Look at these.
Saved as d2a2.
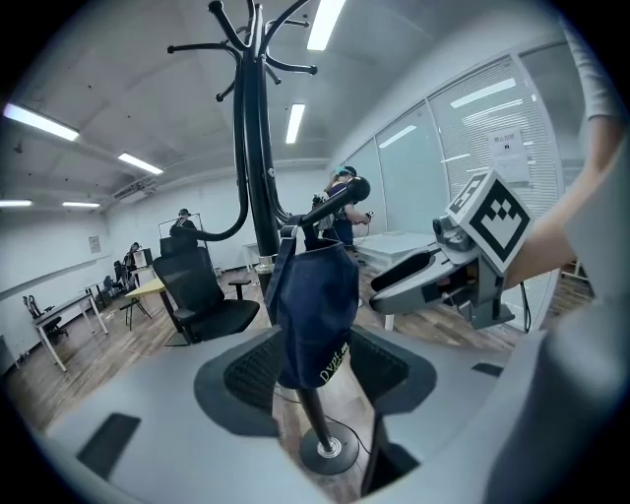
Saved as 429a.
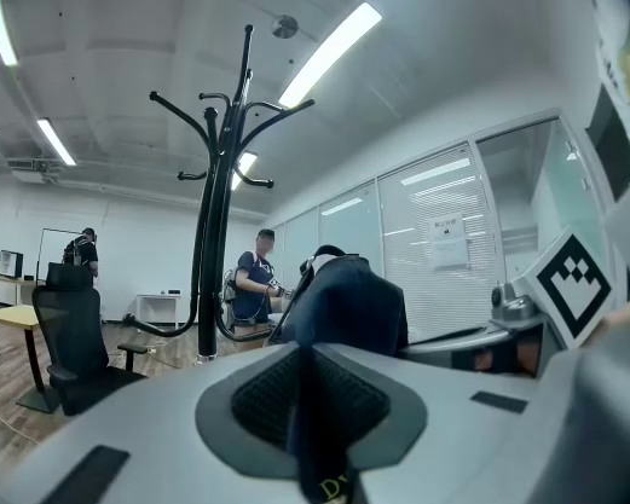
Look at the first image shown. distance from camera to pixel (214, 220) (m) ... 3.71
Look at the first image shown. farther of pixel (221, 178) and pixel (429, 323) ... pixel (221, 178)
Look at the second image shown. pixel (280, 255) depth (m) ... 3.69
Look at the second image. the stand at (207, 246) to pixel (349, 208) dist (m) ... 2.31
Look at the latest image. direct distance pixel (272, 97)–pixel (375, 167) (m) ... 1.85
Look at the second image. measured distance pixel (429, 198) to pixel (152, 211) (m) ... 4.95
